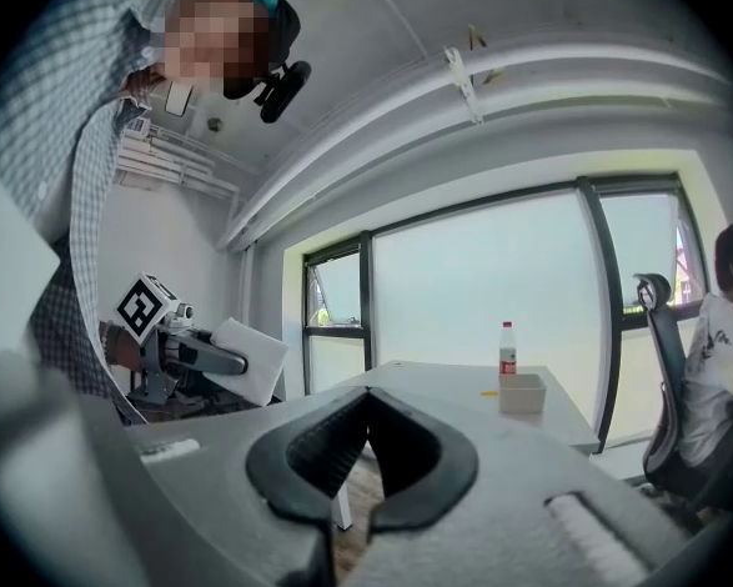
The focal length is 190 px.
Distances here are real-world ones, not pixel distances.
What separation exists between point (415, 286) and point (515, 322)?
723 mm

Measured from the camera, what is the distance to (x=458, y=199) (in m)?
1.104

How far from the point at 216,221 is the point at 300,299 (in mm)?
1679

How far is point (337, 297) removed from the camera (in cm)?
183.1

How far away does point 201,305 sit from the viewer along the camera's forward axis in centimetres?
192.0

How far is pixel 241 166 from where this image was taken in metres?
2.046

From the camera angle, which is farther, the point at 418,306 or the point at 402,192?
the point at 418,306

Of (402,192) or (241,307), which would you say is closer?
(402,192)

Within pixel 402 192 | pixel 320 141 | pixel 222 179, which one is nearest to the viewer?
pixel 320 141

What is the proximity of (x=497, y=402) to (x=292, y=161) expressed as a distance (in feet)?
5.009

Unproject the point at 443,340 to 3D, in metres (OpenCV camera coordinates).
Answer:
(0.533, 0.326, 1.229)

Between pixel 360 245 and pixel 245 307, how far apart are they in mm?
1594

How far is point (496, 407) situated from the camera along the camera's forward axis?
1.317ft

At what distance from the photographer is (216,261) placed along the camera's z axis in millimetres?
2109

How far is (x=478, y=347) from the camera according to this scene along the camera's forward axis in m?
1.092

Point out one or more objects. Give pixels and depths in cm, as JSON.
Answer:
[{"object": "bottle", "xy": [507, 345], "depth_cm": 54.7}]

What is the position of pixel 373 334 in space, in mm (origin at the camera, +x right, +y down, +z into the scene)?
(60, 326, 1493)

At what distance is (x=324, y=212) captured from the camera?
1.558 metres
